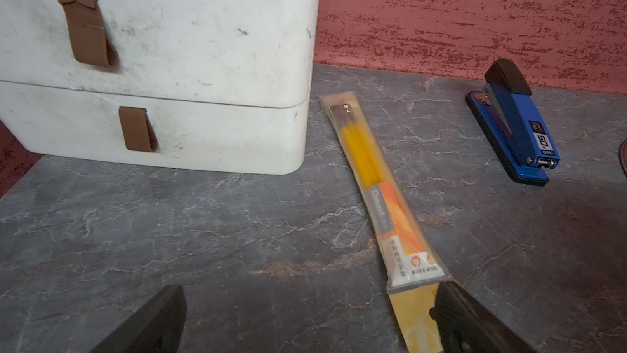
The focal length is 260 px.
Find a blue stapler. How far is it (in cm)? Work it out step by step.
Pixel: (503, 107)
Opposite edges: (485, 73), (547, 181)
Size in the image = √((547 − 485)² + (181 − 73)²) = 125 px
Real size ≈ 14.3 cm
Depth = focal length × real size / size in the image = 260 × 14.3 / 125 = 29.7 cm
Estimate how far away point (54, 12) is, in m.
0.155
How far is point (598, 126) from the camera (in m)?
0.358
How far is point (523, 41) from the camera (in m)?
0.413
